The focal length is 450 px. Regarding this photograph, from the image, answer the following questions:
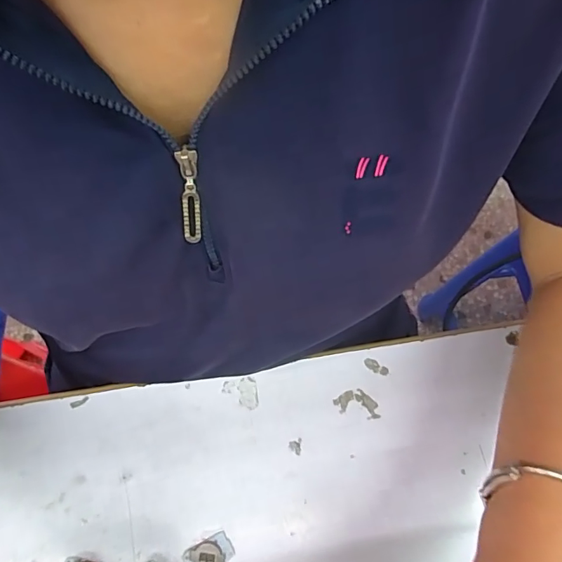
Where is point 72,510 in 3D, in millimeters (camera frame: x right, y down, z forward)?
(-138, 153, 284)

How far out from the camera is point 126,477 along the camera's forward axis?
29.0 centimetres

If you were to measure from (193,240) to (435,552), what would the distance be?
240mm

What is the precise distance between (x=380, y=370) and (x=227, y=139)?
0.198m

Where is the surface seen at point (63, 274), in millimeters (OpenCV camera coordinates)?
(-101, -2, 212)

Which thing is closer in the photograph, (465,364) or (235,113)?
(235,113)

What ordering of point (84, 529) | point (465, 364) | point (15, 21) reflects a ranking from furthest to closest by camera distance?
point (465, 364), point (84, 529), point (15, 21)

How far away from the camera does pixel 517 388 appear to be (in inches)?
9.12

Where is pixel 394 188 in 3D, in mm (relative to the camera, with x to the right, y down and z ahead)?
(50, -39, 203)

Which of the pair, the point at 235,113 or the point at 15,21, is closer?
the point at 15,21

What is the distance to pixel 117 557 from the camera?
27.0cm

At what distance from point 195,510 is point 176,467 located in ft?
0.102

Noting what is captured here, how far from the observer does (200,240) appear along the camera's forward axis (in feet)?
0.753

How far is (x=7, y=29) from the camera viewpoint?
6.18 inches

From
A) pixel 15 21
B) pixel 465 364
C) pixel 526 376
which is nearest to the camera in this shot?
pixel 15 21

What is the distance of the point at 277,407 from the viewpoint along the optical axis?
30.7 centimetres

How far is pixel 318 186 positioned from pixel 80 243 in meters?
0.111

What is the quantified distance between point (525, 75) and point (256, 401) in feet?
0.775

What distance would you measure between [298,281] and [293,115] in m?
0.079

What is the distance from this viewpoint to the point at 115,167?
199mm

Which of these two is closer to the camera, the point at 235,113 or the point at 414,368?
the point at 235,113

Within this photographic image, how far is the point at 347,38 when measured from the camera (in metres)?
0.169

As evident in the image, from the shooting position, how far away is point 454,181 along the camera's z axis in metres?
0.204
